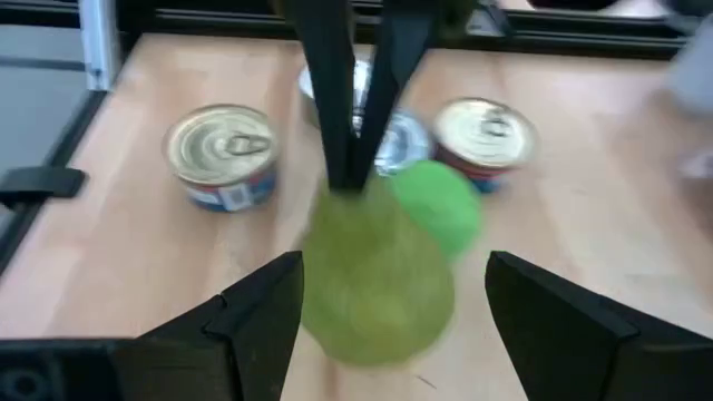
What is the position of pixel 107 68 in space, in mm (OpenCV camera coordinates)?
(-254, -134, 362)

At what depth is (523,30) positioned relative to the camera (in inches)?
18.18

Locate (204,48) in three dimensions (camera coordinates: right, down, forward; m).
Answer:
(-0.179, -0.178, 0.418)

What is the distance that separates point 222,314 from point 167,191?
0.890 ft

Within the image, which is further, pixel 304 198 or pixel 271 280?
pixel 304 198

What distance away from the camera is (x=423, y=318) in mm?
144

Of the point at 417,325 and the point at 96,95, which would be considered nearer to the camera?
the point at 417,325

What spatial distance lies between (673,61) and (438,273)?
554 millimetres

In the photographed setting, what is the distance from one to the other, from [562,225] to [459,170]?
0.103 meters

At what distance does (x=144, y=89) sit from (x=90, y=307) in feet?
0.756

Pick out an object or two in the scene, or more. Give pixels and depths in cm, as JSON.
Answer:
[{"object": "pear", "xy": [377, 273], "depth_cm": 14.0}]

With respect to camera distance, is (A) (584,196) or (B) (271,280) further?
(A) (584,196)

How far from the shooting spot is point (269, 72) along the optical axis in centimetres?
40.2

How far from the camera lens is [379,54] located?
4.34 inches

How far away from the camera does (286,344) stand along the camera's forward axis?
8.8 centimetres

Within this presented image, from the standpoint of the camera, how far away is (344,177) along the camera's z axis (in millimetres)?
121

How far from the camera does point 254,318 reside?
0.069m

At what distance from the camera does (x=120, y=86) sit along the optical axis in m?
0.369
